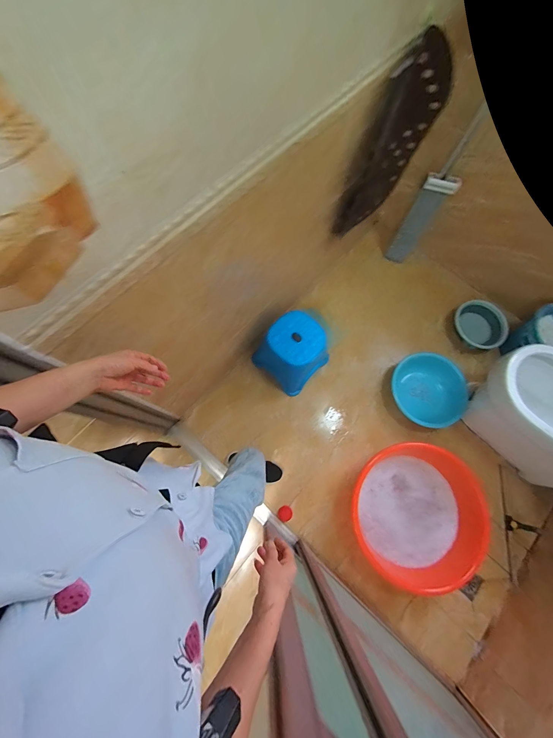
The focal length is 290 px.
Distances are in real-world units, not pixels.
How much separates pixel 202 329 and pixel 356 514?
0.936m

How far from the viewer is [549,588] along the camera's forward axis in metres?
1.205

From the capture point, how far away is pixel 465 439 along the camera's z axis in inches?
59.88

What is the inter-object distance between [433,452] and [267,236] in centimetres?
102.4

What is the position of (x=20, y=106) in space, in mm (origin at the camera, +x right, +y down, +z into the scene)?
(-253, -259, 290)

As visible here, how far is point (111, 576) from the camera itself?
192 mm

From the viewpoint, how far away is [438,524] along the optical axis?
1.232 metres

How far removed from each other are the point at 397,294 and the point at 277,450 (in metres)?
1.083

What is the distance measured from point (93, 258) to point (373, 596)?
61.67 inches

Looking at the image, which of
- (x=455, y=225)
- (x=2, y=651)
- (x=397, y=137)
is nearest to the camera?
(x=2, y=651)

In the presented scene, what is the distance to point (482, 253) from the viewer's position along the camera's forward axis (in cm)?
152.2

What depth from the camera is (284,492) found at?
1.310m

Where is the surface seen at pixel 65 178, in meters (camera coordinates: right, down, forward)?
(-0.259, -0.233, 0.359)

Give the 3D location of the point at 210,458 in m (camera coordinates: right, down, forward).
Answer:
(-0.297, 0.403, 1.320)

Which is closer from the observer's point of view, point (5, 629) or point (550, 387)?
point (5, 629)

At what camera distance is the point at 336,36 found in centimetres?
55.4

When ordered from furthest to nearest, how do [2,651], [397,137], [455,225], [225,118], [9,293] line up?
[455,225], [397,137], [225,118], [9,293], [2,651]

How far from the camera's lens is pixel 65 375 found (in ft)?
1.401

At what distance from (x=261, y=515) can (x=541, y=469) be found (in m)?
1.240

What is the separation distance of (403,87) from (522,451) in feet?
4.972

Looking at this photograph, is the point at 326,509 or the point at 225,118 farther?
the point at 326,509

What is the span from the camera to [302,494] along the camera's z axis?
1.307 m

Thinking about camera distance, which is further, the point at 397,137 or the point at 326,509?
the point at 326,509
